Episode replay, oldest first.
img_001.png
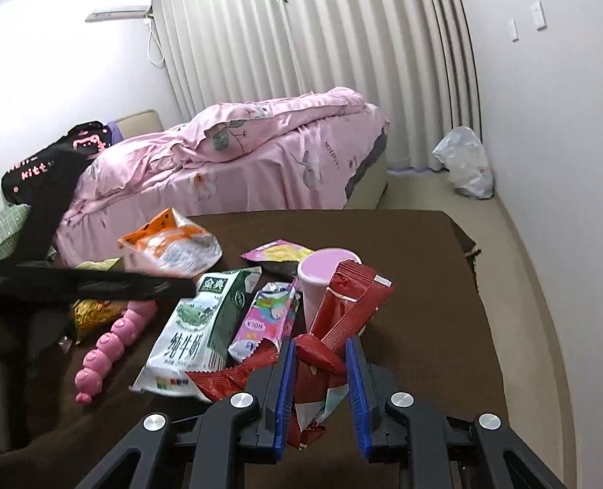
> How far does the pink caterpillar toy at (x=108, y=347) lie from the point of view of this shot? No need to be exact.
approximately 229 mm
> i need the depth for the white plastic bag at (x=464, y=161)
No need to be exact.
approximately 1451 mm
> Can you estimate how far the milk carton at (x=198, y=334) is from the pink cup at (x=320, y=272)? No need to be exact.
approximately 113 mm
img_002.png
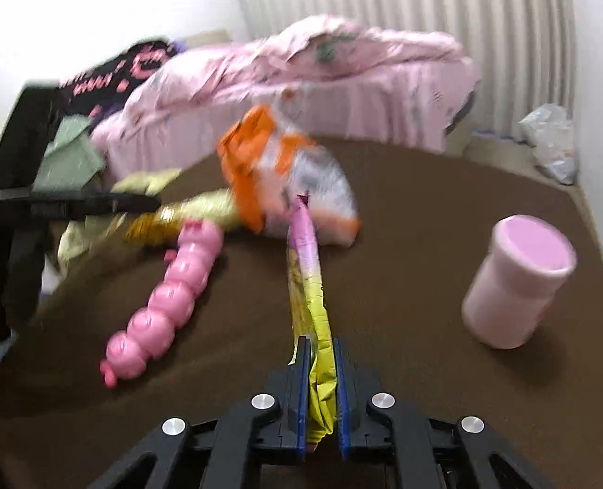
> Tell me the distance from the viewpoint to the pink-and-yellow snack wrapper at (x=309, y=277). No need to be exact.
approximately 121 mm
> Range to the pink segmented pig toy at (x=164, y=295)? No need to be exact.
approximately 174 mm
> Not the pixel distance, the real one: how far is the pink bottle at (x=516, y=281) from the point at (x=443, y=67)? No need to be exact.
approximately 856 mm
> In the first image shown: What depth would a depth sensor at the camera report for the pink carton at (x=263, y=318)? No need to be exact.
approximately 259 mm
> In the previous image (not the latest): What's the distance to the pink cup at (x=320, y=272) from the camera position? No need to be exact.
approximately 211 mm
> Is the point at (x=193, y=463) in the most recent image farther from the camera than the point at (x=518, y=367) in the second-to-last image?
no
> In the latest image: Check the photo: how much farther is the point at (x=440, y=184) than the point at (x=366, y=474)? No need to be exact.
approximately 189 mm
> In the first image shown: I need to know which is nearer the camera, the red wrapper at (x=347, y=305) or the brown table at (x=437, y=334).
the red wrapper
